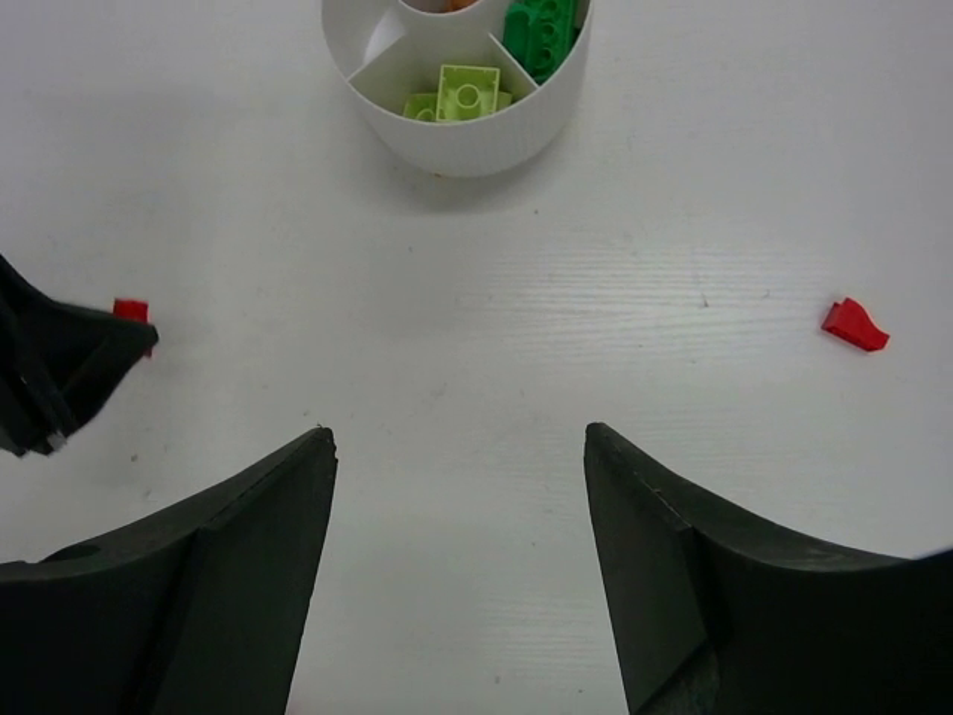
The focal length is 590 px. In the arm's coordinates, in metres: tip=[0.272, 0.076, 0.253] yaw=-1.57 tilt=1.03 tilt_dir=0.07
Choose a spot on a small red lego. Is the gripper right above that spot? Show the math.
Small red lego: pixel (849, 321)
Spot straight below the gripper: (520, 447)
Error right in the image ≈ 0.200 m
Error up in the image ≈ 0.070 m
Image right, in the arm's axes = (cos(yaw), sin(yaw)) = (cos(-1.57), sin(-1.57)) = (0.001, -1.000)
Image up, in the arm's axes = (-sin(yaw), cos(yaw)) = (1.000, 0.001)
Move = error right · image right + error up · image up = 0.200 · (0.001, -1.000) + 0.070 · (1.000, 0.001) = (0.070, -0.200) m
Target = tip + move = (0.272, 0.076) + (0.070, -0.200) = (0.342, -0.124) m
Distance to move = √(0.070² + (-0.200)²) = 0.212 m
Lined up (within 0.02 m)? 0.212 ≥ 0.02, so no
